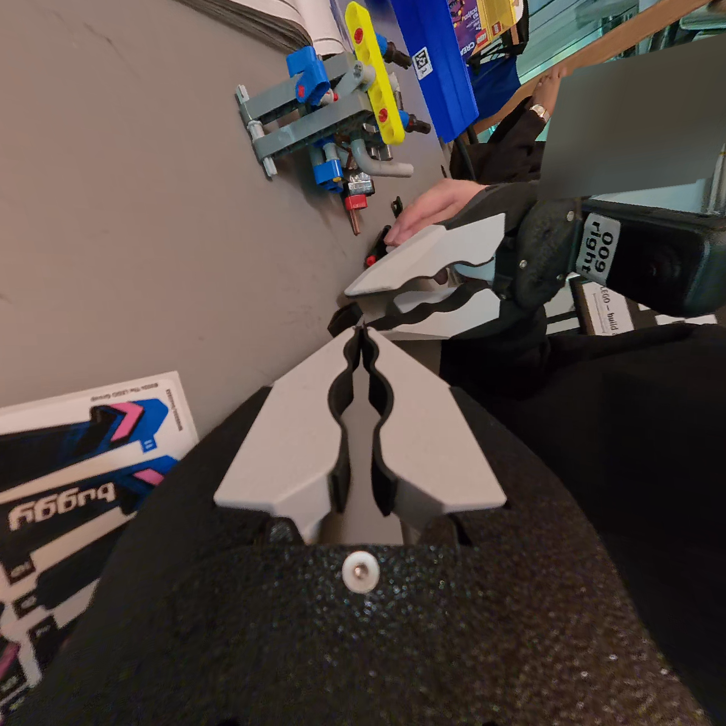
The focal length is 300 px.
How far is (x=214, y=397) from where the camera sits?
104 millimetres

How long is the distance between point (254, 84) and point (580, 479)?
34.5 cm

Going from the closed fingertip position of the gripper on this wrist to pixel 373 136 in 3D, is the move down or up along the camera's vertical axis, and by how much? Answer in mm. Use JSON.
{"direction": "up", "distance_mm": 108}

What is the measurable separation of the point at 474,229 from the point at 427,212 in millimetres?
48

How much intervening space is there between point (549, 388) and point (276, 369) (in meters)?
0.28

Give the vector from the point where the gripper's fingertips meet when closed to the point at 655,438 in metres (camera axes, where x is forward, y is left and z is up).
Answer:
(0.087, -0.230, -0.074)

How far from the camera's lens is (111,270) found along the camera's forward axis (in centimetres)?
8.6

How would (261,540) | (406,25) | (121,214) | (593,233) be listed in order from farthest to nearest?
(406,25) > (593,233) > (121,214) > (261,540)

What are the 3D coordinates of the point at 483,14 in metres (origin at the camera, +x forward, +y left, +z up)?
(0.577, -0.227, 0.661)

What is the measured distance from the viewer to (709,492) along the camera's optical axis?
209 millimetres

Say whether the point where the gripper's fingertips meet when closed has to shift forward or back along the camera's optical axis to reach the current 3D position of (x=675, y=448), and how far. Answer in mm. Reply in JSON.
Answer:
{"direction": "forward", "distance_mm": 78}

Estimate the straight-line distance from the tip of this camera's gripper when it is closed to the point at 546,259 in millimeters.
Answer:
141

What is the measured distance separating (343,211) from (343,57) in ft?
0.27

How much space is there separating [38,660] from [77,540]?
21 mm

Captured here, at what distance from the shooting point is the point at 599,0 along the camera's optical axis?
4.25 m

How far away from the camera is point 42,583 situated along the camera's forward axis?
0.06 meters

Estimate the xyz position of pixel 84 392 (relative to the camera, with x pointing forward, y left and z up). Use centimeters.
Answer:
(7.6, 6.9, -0.7)

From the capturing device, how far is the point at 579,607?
0.05 metres

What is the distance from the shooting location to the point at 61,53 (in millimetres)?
87

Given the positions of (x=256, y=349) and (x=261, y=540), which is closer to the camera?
(x=261, y=540)

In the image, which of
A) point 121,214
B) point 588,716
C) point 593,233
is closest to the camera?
point 588,716

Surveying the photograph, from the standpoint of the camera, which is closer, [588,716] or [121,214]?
[588,716]

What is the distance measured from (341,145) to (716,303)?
0.20 meters

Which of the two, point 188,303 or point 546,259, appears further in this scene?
point 546,259

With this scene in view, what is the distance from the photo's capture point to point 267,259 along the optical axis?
0.456 feet

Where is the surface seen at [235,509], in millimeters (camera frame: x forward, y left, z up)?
(63, 27, -30)

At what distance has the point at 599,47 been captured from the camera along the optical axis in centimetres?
262.0
